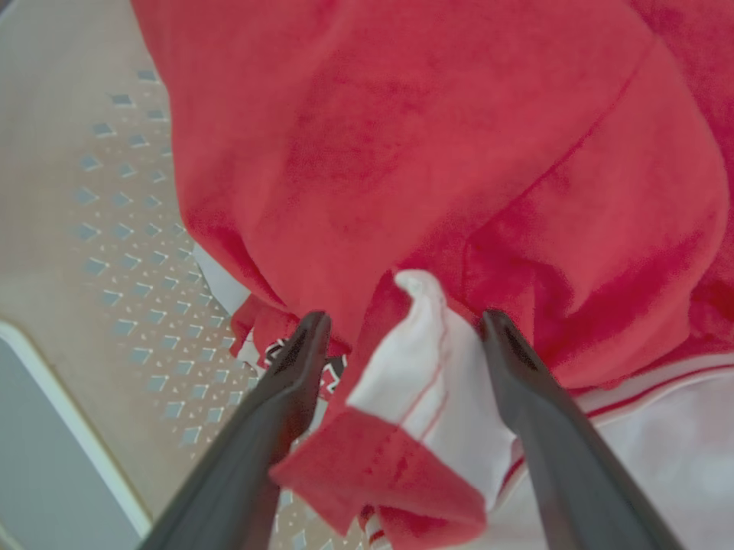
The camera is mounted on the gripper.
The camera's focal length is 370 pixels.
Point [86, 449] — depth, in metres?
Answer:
Point [86, 449] sits about 0.126 metres away.
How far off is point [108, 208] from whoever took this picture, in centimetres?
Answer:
Its depth is about 16.4 centimetres.
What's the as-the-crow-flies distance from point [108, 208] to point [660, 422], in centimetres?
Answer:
About 21.7 centimetres, straight-line.
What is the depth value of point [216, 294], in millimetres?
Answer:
Depth: 203 millimetres.
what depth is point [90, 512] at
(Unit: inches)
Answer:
Point [90, 512] sits about 4.6 inches away.
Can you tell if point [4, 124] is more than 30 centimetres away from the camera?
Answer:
No.
